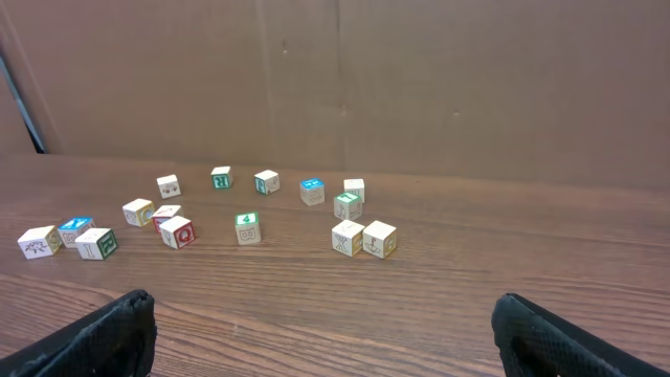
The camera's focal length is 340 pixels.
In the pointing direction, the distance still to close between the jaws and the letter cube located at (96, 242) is 11 inches.
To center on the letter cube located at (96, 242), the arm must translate left.
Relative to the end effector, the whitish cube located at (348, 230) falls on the right.
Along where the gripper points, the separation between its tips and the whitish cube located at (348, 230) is 11 inches.
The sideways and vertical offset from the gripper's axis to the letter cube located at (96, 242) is 12 inches left and 7 inches down.
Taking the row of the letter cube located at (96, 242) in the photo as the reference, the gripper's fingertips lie below it.
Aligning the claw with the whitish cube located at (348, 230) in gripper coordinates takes 1 inch right and 6 inches down.
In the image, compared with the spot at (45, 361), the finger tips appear higher.
